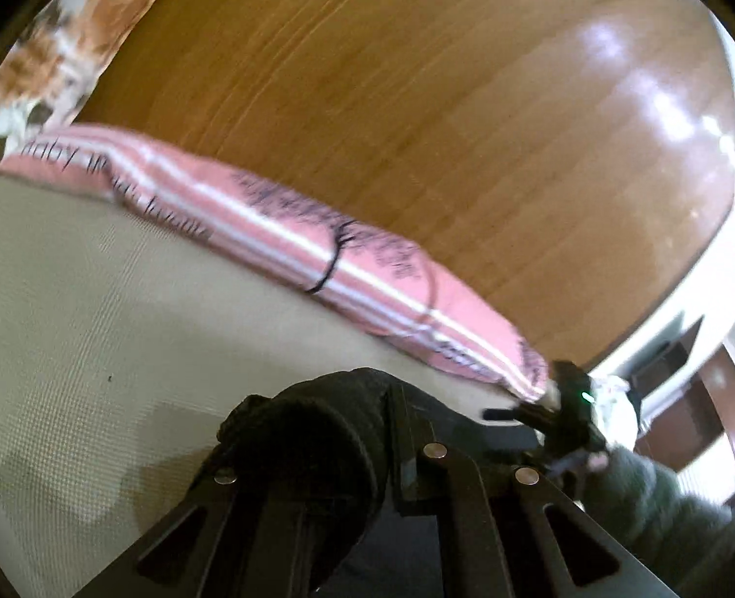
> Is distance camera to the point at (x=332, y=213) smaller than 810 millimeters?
yes
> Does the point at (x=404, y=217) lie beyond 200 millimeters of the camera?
yes
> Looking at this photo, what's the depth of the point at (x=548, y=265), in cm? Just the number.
57.2
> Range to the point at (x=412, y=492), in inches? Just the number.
2.5
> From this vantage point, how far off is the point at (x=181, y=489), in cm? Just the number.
13.0
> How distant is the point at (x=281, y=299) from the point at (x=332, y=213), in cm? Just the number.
11.5
